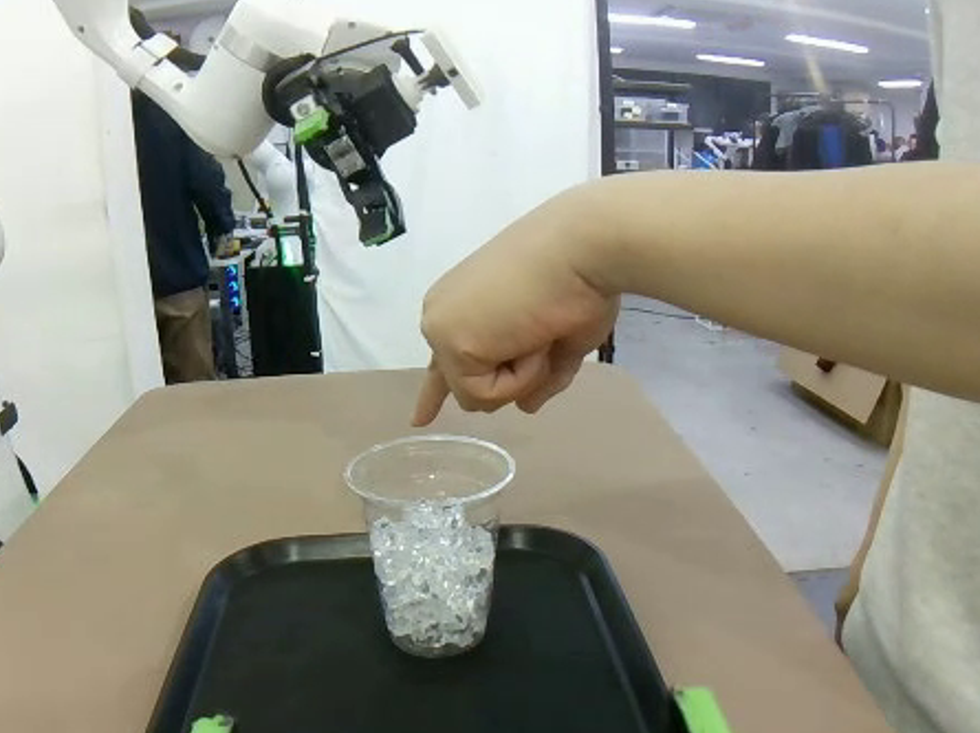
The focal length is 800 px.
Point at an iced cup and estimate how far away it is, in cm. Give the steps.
Location: (404, 472)
Opposite edges: (420, 437), (477, 643)
Apparent size = sqrt((477 - 420)**2 + (643 - 437)**2) = 214 px
Actual size ~ 11.7 cm
Depth = focal length * actual size / apparent size = 800 * 11.7 / 214 = 43.7 cm
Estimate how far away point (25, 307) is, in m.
1.819
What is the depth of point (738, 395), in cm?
333.6
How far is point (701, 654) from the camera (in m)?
0.395
